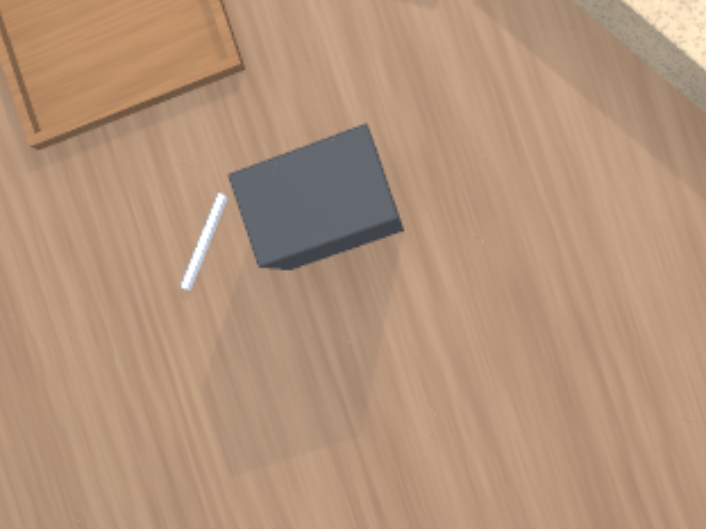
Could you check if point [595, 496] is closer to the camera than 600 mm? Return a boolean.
true
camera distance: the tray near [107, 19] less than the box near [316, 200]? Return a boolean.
false
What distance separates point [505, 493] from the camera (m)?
0.430 m
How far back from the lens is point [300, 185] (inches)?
14.1 in
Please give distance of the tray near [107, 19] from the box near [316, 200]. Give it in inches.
7.2 in
